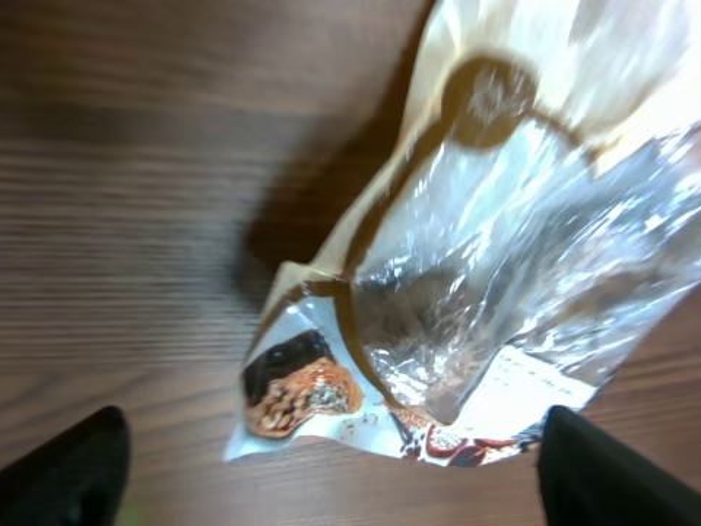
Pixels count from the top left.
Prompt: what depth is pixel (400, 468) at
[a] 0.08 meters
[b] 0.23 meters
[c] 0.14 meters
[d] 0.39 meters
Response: [b]

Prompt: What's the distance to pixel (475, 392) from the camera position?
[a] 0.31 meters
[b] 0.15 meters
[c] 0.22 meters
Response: [b]

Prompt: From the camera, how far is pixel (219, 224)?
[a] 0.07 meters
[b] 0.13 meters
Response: [b]

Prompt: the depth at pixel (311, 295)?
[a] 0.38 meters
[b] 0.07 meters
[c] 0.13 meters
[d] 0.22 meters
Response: [c]

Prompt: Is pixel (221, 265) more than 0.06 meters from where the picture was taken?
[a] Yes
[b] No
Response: [a]

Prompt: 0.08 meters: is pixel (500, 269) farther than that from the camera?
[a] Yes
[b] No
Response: [a]

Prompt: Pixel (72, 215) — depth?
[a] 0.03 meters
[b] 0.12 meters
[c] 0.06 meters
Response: [b]

